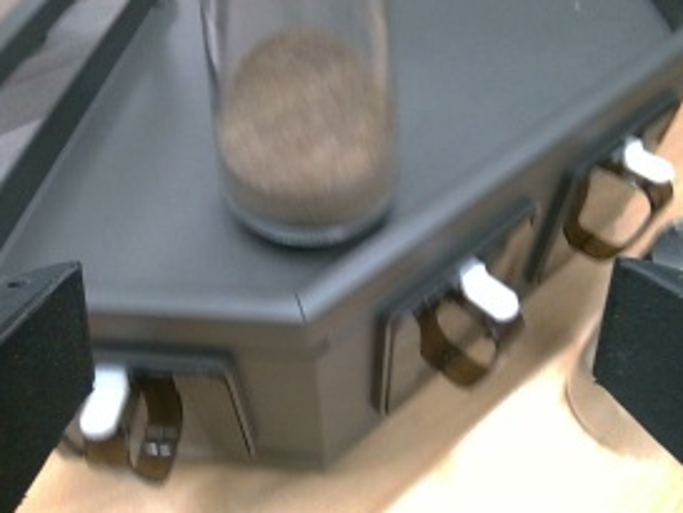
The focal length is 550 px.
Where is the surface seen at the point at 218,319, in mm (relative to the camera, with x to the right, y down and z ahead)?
(-37, 19, 160)

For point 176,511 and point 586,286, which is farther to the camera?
point 586,286

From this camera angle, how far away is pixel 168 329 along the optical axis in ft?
0.55

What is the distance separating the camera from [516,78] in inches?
10.80

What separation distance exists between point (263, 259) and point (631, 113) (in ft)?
0.57

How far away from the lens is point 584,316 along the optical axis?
12.44 inches

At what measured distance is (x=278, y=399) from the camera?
0.20 m

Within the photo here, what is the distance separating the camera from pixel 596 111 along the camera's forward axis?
0.22 m

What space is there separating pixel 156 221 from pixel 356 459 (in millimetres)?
145

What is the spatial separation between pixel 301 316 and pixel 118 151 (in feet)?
0.52

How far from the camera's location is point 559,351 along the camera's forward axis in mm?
300

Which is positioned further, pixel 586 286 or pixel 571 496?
pixel 586 286

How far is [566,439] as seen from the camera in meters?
0.27

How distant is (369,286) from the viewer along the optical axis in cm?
17.2

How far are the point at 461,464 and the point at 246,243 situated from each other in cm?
14.5

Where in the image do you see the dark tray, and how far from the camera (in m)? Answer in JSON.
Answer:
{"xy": [168, 259], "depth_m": 0.214}

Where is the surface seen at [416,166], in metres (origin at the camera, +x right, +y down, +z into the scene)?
(0.032, -0.039, 0.238)
